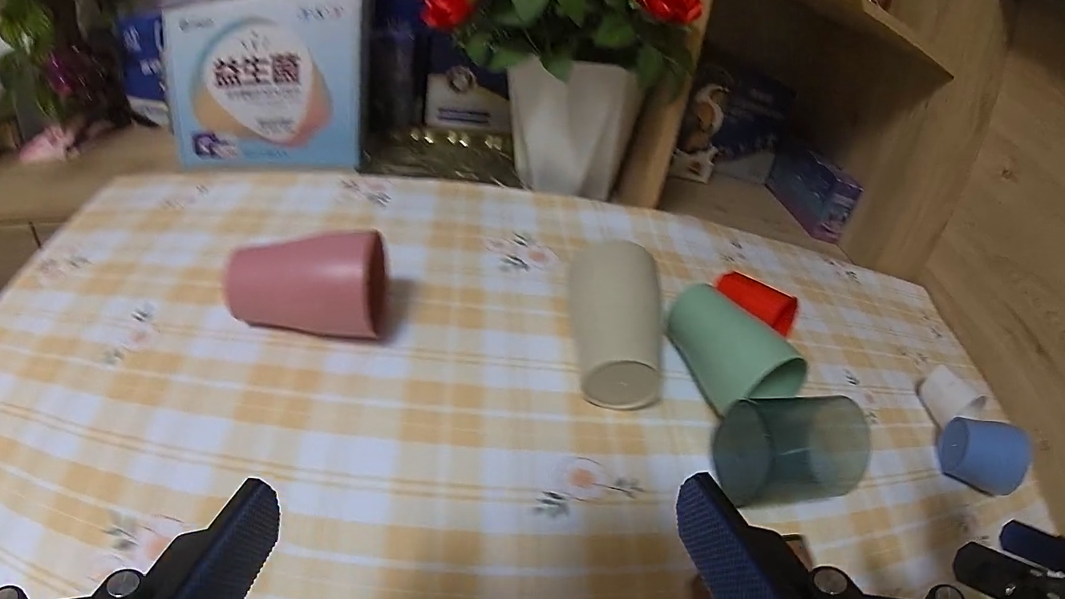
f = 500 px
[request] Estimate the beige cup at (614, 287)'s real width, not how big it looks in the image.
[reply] Around 60 mm, I'd say.
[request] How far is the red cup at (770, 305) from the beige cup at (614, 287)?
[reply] About 141 mm apart.
